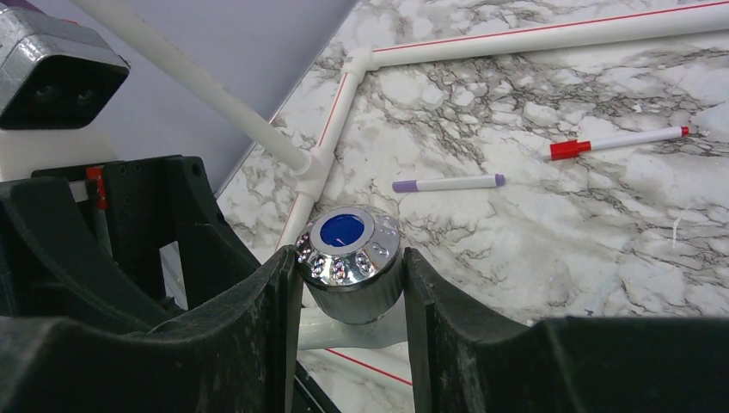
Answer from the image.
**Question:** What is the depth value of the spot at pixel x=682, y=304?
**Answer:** 27.2 cm

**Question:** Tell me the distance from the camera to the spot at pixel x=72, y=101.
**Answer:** 16.4 cm

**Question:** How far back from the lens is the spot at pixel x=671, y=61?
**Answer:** 34.1 cm

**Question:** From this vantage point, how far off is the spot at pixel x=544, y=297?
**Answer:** 31.8 cm

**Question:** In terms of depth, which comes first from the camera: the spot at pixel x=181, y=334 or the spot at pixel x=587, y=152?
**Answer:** the spot at pixel x=181, y=334

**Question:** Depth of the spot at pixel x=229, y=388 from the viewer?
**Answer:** 7.3 cm

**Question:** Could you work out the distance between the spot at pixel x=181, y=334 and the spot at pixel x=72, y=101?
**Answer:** 15.4 cm

